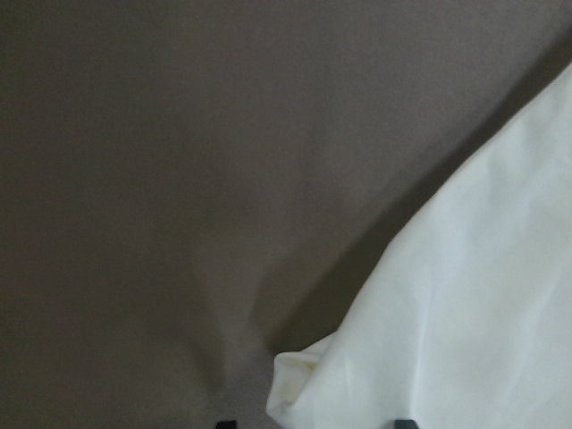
**Question:** depth of the spot at pixel 529,46 relative to the spot at pixel 29,119, how much more
[mm]
**Answer:** 30

**Question:** Not the pixel distance, the real one: how far is the spot at pixel 529,46 from the spot at pixel 288,83? [mm]
**Answer:** 108

**Question:** which one closer to camera, the spot at pixel 441,410 or the spot at pixel 12,226?
**Answer:** spot at pixel 12,226

**Question:** The spot at pixel 489,96: less than 300 mm from camera? (Y/N)
**Answer:** Y

